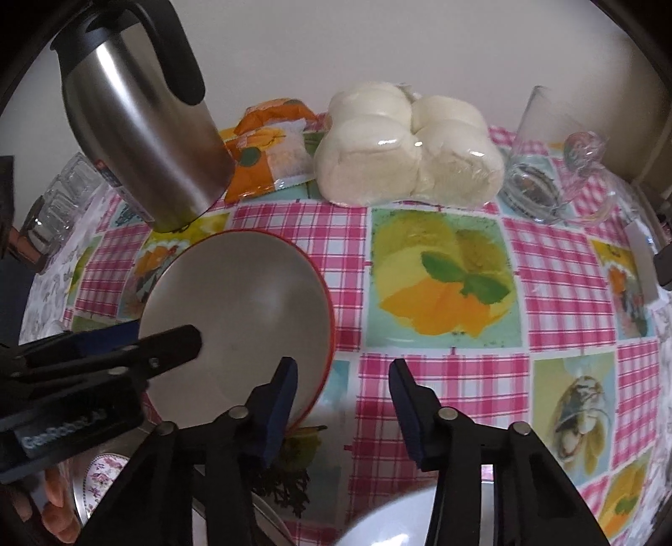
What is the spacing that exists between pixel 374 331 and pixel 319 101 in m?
0.308

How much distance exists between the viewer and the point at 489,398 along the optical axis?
0.453ft

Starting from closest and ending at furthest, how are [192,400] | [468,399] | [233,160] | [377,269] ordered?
[192,400]
[468,399]
[377,269]
[233,160]

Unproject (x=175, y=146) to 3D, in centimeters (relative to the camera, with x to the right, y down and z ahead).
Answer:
(-14.0, -12.6, 15.8)

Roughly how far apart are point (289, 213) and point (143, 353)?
15.9cm

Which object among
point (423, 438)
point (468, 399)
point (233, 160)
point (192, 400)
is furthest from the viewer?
point (233, 160)

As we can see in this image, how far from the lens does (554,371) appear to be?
5.31 inches

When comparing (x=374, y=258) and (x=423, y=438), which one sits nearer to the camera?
(x=423, y=438)

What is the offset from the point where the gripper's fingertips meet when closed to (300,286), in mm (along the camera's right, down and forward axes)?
(-22, -41, 3)

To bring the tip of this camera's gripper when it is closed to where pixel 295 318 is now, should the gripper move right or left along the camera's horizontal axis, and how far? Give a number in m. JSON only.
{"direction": "left", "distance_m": 0.026}

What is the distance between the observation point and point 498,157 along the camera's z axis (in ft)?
0.461

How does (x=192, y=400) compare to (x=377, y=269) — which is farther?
(x=377, y=269)

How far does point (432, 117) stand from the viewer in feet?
0.495

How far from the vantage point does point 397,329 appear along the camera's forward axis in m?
0.162

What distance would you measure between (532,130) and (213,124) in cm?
28.8

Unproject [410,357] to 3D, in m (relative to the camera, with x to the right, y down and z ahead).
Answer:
(0.044, 0.038, 0.155)

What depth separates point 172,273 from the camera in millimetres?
125

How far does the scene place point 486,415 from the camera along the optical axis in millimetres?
134

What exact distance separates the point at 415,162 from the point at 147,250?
0.882 feet

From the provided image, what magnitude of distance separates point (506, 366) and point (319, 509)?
0.154 meters

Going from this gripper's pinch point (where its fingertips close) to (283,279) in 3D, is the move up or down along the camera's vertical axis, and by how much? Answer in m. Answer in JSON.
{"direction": "up", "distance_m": 0.045}

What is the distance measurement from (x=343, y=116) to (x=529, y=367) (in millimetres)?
224

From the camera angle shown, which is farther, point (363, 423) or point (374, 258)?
point (374, 258)

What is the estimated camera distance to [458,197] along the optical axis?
17.7 centimetres

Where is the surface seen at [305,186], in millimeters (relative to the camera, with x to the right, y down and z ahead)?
(-32, -100, 219)

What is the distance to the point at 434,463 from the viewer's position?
0.064 m

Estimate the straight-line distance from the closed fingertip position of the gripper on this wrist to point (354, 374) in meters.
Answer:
0.029
